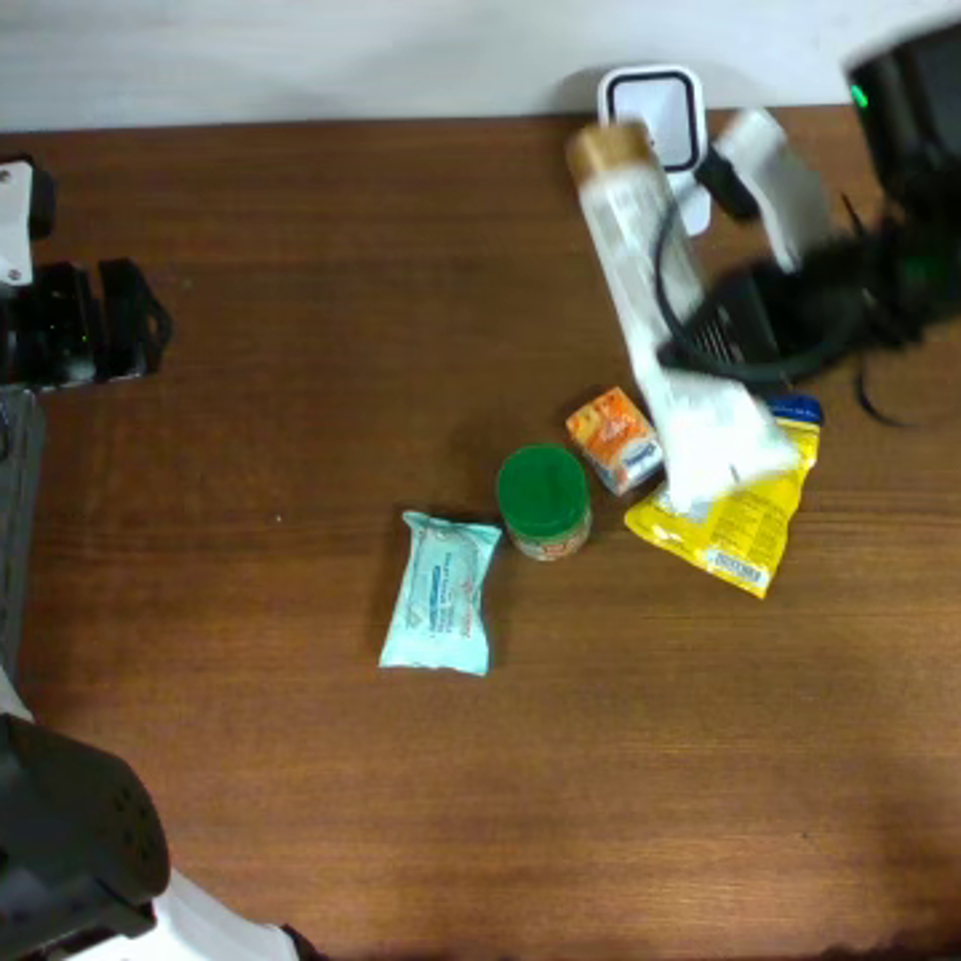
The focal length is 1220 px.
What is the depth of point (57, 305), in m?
0.67
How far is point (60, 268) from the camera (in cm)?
66.4
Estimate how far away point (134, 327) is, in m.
0.69
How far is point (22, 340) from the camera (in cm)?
64.5
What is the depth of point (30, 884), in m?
0.46
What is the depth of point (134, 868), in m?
0.47
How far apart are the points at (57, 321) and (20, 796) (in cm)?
33.2
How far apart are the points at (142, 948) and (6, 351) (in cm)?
31.4
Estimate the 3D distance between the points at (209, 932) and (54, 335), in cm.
32.9
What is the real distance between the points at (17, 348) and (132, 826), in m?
0.29
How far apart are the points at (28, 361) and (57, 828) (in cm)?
31.4
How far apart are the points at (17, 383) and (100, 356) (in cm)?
4.7
